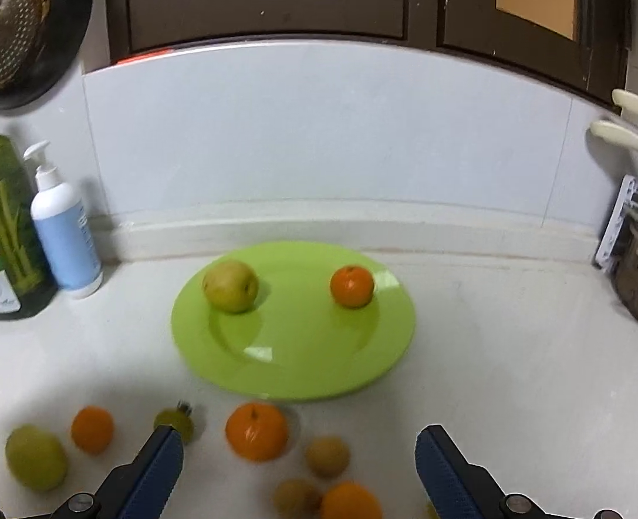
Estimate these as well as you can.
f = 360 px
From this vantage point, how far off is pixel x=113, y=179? It's 0.384 metres away.
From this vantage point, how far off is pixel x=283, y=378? It's 0.259 metres away.
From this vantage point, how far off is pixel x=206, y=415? It's 0.240 metres away.
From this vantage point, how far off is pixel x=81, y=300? It's 0.356 metres away.
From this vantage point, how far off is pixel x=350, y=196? It's 0.429 metres away.
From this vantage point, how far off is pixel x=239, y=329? It's 0.315 metres away.
